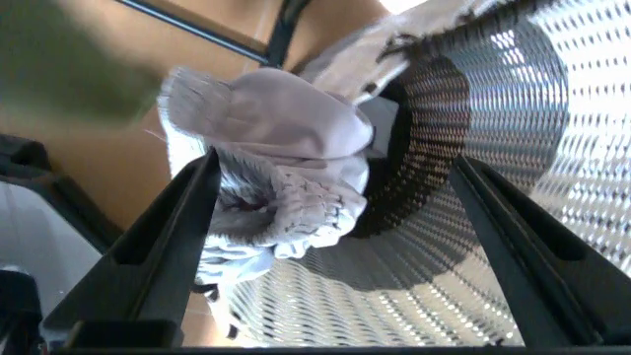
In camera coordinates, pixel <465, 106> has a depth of 23.6 inches.
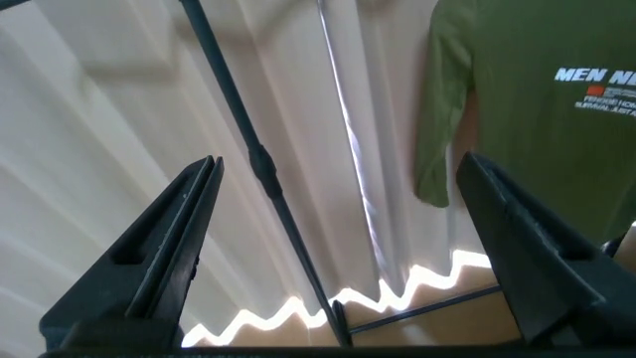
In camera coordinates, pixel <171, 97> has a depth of 23.7 inches.
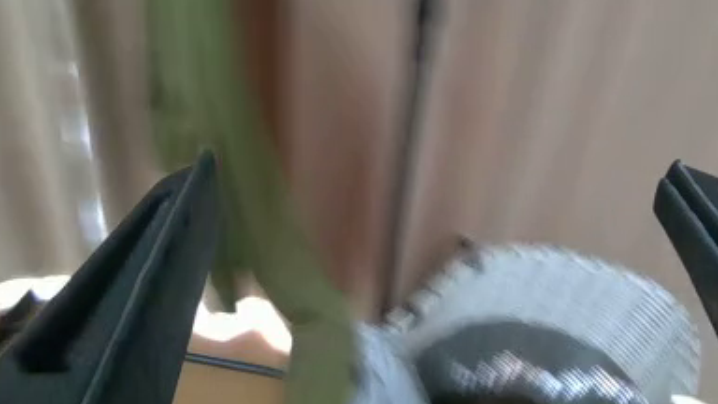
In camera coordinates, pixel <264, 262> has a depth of 23.7 inches.
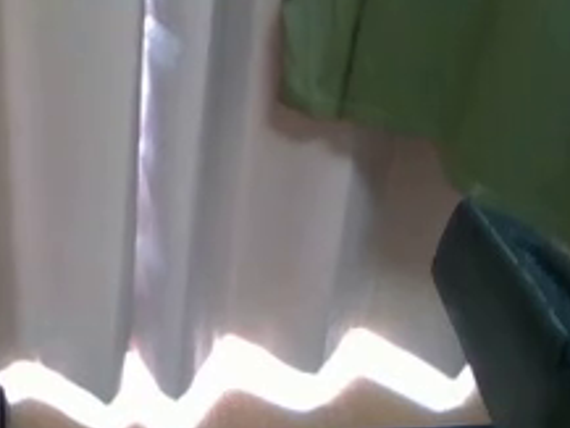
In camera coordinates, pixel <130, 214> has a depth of 34.3 inches.
